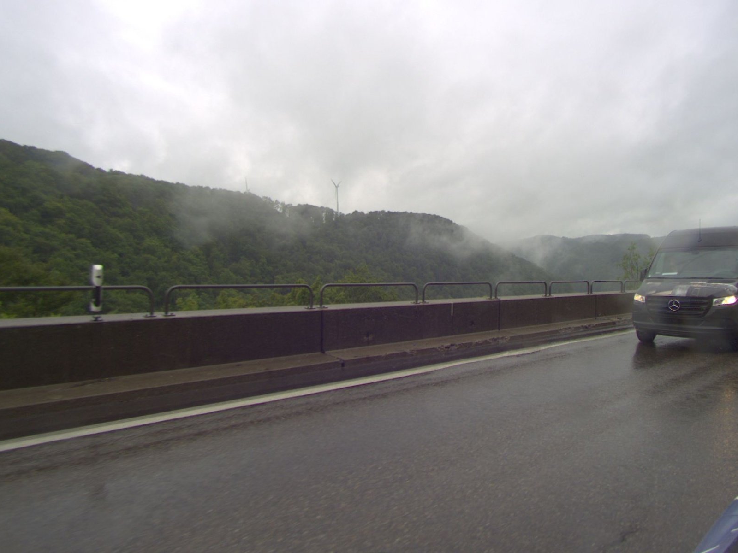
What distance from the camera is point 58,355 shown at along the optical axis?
5488 mm

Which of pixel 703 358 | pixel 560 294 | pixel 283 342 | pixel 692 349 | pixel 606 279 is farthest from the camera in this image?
pixel 606 279

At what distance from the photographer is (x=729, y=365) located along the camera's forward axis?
23.5 ft

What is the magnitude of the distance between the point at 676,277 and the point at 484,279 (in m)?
4.01

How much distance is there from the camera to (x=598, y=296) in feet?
45.6

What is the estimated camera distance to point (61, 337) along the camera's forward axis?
556cm

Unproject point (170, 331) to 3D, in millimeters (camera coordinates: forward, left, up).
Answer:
(6256, 2659, -706)

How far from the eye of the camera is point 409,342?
29.1ft

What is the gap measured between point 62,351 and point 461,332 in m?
7.19

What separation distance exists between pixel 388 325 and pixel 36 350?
531 cm

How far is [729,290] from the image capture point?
27.9 feet

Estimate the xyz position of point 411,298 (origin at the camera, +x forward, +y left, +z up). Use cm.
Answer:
(957, -90, -45)

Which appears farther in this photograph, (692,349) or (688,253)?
(688,253)

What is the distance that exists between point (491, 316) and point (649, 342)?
10.6 ft

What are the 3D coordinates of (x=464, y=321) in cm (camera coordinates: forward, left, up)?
(995, -210, -94)

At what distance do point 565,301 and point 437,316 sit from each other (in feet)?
17.2

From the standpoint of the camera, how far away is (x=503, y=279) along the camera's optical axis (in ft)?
36.7

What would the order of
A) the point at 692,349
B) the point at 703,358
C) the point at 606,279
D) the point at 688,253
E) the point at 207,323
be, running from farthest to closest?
the point at 606,279 → the point at 688,253 → the point at 692,349 → the point at 703,358 → the point at 207,323

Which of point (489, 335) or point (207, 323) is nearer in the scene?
point (207, 323)

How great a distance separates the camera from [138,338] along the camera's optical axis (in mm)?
5974

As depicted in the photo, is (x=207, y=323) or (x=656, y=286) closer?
(x=207, y=323)

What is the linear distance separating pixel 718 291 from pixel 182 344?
31.3 feet

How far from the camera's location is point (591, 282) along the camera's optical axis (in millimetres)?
13953
